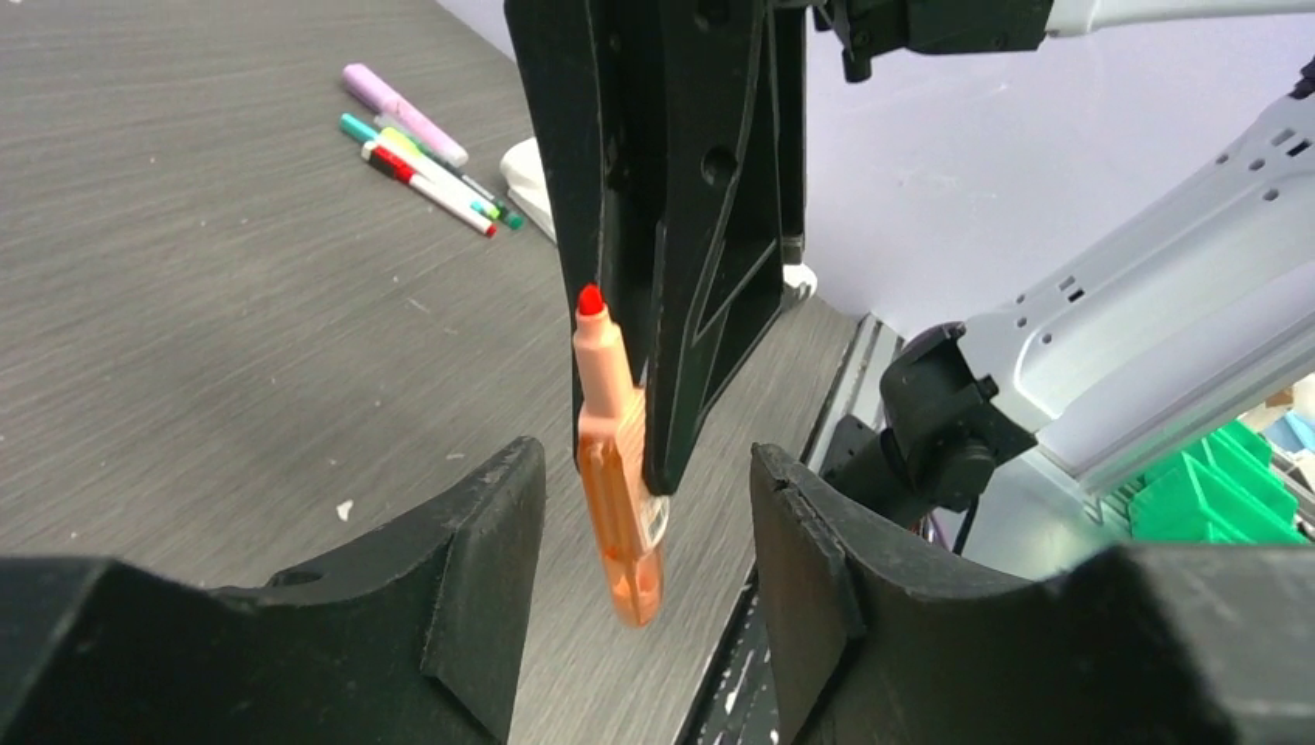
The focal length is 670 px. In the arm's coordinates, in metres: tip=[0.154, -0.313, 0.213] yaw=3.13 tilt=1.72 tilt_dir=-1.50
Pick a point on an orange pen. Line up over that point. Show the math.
Orange pen: at (627, 512)
Going straight down, the gripper lands at: (619, 493)
Gap right in the image ~ 0.006 m
Gap up in the image ~ 0.003 m
Image right, in the arm's axes = (cos(yaw), sin(yaw)) = (cos(3.13), sin(3.13)) = (-1.000, 0.012)
Image up, in the arm's axes = (-sin(yaw), cos(yaw)) = (-0.012, -1.000)
Move = gap right * image right + gap up * image up = 0.006 * (-1.000, 0.012) + 0.003 * (-0.012, -1.000) = (-0.006, -0.003) m
New position = tip + move = (0.154, -0.313) + (-0.006, -0.003) = (0.148, -0.316) m
Length of the move = sqrt((-0.006)**2 + (-0.003)**2) = 0.007 m
Lined up before moving (within 0.02 m)? 0.007 < 0.02, so yes
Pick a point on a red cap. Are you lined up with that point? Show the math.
Red cap: at (591, 306)
Going straight down, the gripper lands at: (619, 493)
Gap right in the image ~ -0.024 m
Gap up in the image ~ 0.015 m
Image right, in the arm's axes = (cos(yaw), sin(yaw)) = (cos(3.13), sin(3.13)) = (-1.000, 0.012)
Image up, in the arm's axes = (-sin(yaw), cos(yaw)) = (-0.012, -1.000)
Move = gap right * image right + gap up * image up = -0.024 * (-1.000, 0.012) + 0.015 * (-0.012, -1.000) = (0.024, -0.015) m
New position = tip + move = (0.154, -0.313) + (0.024, -0.015) = (0.178, -0.328) m
Length of the move = sqrt(0.024**2 + (-0.015)**2) = 0.028 m
Lined up (within 0.02 m)? 0.028 >= 0.02, so no
